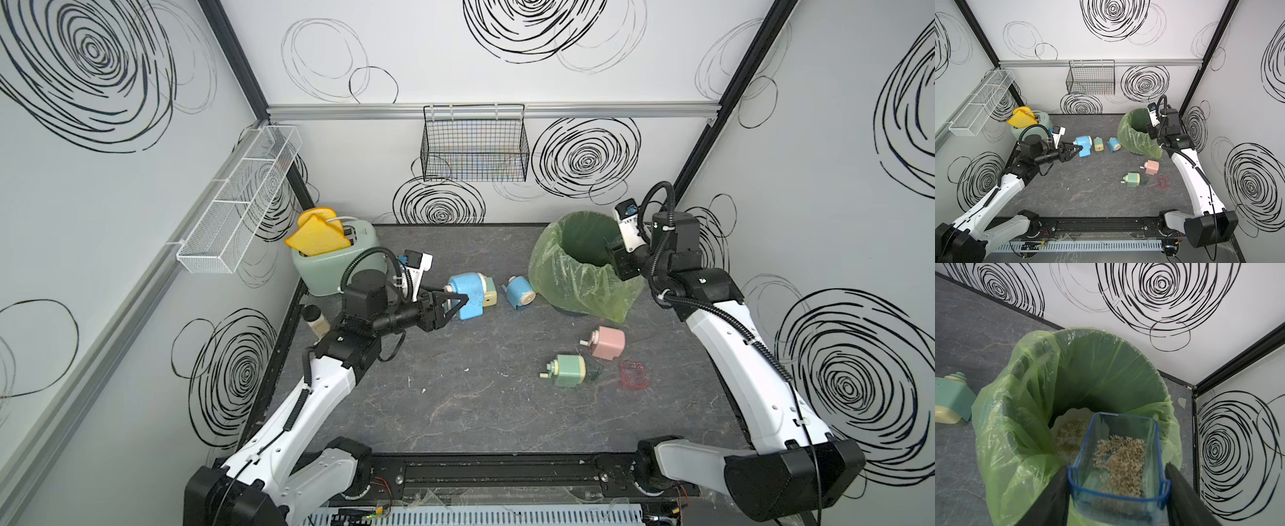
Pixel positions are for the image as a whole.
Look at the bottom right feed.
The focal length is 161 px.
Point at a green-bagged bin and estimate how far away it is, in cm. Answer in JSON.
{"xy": [1098, 343], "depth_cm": 24.7}
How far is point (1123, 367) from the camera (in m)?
0.269
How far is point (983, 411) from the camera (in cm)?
16.0
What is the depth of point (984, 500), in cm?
29.5
